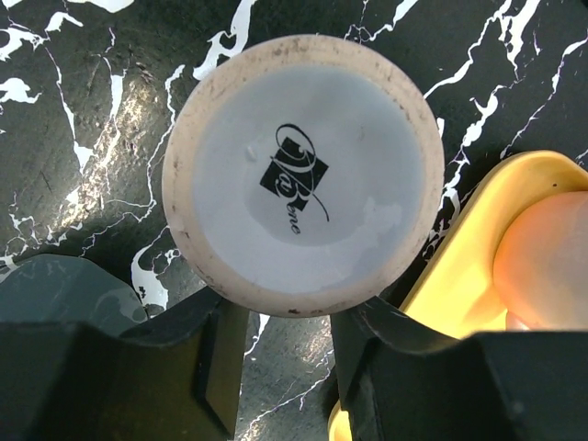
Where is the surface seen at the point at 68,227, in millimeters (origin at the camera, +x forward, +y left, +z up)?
(165, 106, -2)

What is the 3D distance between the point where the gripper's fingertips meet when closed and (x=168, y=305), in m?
0.077

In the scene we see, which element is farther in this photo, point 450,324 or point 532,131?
point 450,324

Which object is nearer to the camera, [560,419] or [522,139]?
[560,419]

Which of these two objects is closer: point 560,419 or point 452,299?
point 560,419

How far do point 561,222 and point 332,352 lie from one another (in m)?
0.139

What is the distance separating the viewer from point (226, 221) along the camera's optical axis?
8.2cm

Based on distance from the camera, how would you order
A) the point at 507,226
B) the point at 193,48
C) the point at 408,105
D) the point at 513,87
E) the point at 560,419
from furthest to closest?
the point at 507,226 → the point at 513,87 → the point at 193,48 → the point at 408,105 → the point at 560,419

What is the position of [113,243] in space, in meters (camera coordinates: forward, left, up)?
(0.171, 0.087, -0.010)

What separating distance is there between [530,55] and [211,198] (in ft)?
0.622

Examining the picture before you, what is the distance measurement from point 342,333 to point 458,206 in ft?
0.423

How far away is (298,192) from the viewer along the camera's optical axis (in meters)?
0.083

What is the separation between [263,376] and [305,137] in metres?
0.171

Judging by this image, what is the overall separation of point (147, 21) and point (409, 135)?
0.420 ft

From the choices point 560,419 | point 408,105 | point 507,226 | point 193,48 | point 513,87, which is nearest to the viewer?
point 560,419

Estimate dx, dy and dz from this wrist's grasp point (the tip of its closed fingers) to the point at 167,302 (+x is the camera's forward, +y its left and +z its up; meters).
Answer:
(0.036, 0.064, -0.022)

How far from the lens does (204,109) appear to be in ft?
0.244

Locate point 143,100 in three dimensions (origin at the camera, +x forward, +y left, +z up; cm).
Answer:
(15.5, 6.6, 5.4)

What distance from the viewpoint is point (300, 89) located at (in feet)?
0.245

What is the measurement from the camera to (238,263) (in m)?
0.085

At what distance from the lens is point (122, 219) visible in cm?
16.9

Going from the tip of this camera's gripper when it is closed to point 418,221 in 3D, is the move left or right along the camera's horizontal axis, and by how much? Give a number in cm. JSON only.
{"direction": "right", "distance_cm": 3.1}

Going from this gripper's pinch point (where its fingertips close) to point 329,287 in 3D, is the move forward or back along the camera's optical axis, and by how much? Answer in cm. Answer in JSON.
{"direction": "back", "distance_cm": 6.1}

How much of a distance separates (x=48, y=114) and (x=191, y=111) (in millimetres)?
115

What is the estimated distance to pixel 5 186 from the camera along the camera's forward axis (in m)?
0.155

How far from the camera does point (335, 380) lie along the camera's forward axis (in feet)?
0.720

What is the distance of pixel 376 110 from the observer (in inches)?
3.00
